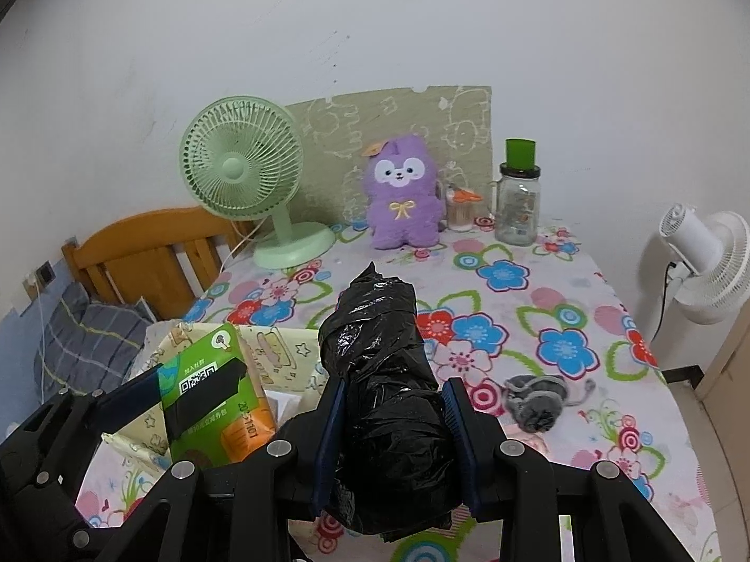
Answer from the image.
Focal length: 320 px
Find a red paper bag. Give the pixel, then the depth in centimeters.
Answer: no red paper bag in this image
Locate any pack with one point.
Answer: (207, 392)
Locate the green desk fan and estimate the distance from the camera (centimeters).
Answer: (244, 176), 43cm
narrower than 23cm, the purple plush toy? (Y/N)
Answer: Y
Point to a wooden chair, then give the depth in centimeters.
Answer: (144, 249), 74cm
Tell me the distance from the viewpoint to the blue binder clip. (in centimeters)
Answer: can't see any blue binder clip
